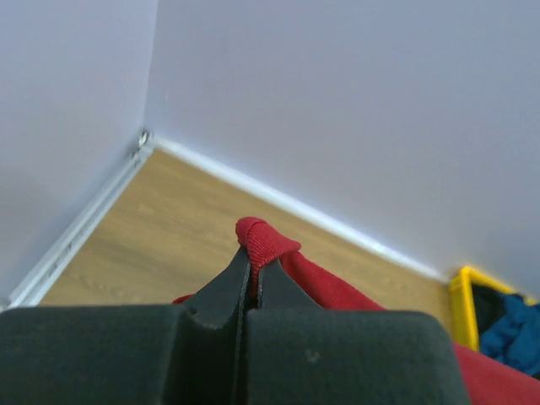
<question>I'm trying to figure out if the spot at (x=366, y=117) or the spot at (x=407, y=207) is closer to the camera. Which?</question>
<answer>The spot at (x=366, y=117).</answer>
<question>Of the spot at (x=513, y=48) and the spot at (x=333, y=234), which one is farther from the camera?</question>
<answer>The spot at (x=333, y=234).</answer>
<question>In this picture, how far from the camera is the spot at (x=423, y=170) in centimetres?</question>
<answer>64 cm.</answer>
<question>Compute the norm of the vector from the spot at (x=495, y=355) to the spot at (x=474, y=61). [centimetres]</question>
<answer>58 cm.</answer>
